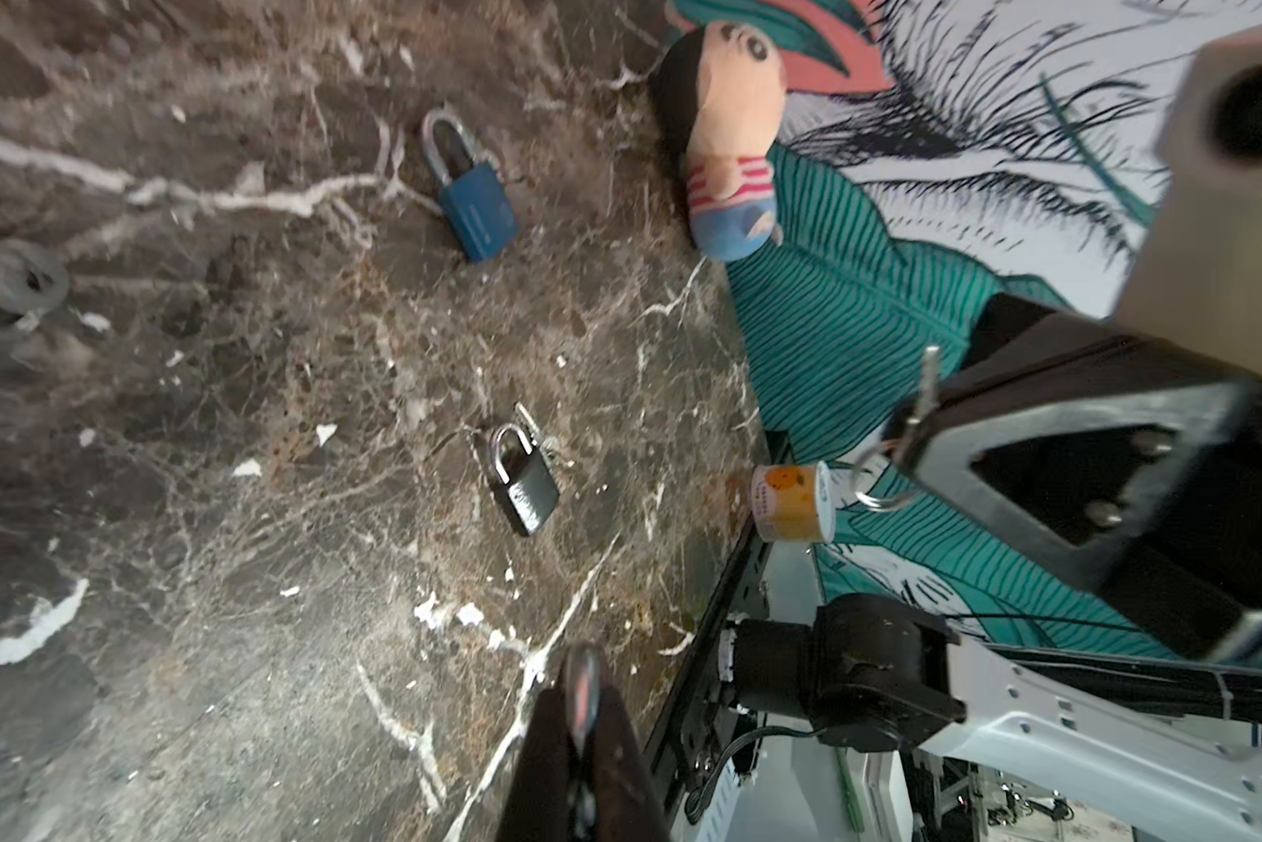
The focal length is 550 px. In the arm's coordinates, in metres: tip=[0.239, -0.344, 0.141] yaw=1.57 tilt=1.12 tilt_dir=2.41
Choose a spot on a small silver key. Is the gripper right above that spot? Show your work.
Small silver key: at (927, 391)
Spot straight below the gripper: (226, 655)
Error right in the picture ≈ 0.075 m
Error up in the picture ≈ 0.062 m
Picture right, in the arm's axes = (cos(yaw), sin(yaw)) = (cos(1.57), sin(1.57)) = (0.001, 1.000)
Picture up, in the arm's axes = (-sin(yaw), cos(yaw)) = (-1.000, 0.001)
Move = error right × picture right + error up × picture up = 0.075 × (0.001, 1.000) + 0.062 × (-1.000, 0.001) = (-0.062, 0.075) m
New position = tip + move = (0.239, -0.344) + (-0.062, 0.075) = (0.177, -0.269) m
Distance to move = √((-0.062)² + 0.075²) = 0.097 m
Lined up (within 0.02 m)? 0.097 ≥ 0.02, so no
